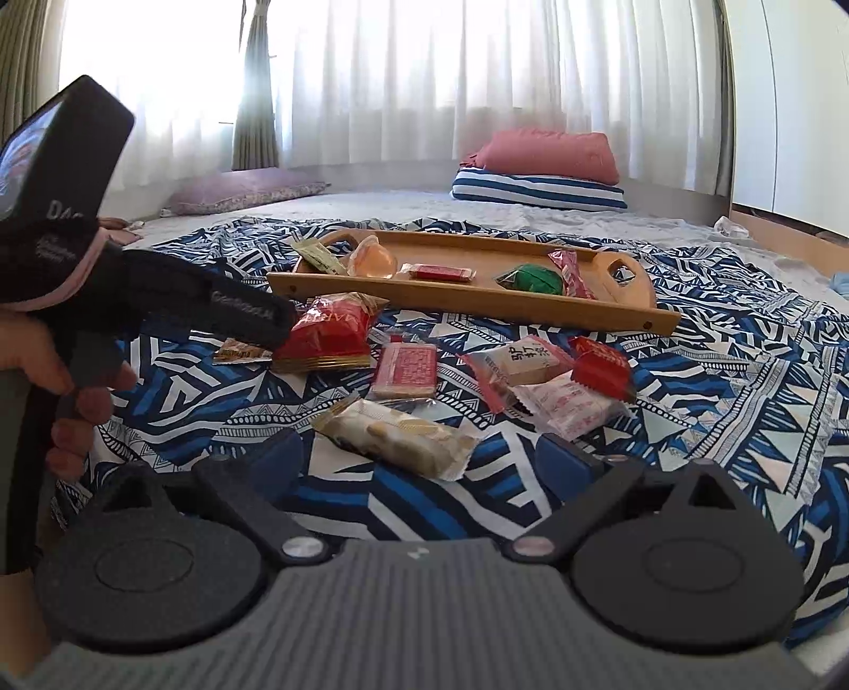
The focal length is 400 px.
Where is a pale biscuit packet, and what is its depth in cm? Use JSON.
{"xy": [398, 436], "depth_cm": 16.5}
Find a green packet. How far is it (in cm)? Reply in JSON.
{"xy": [534, 279], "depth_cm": 34.5}
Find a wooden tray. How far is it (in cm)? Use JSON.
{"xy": [531, 311], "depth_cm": 31.9}
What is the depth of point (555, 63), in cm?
139.6
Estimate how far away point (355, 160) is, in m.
1.755
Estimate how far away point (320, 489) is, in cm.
15.0
